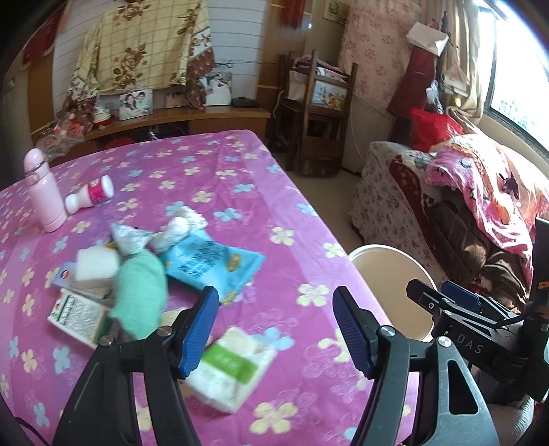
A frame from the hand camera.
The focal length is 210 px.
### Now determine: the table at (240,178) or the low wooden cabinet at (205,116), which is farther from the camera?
the low wooden cabinet

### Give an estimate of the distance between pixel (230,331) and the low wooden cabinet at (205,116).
53.6 inches

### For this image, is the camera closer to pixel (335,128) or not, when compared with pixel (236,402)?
no

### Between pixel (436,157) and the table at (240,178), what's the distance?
25.6 inches

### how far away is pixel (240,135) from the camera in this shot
25.5 inches

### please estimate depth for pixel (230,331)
7.1 inches

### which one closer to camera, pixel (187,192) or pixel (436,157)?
pixel (187,192)

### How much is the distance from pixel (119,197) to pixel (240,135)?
17.8 inches

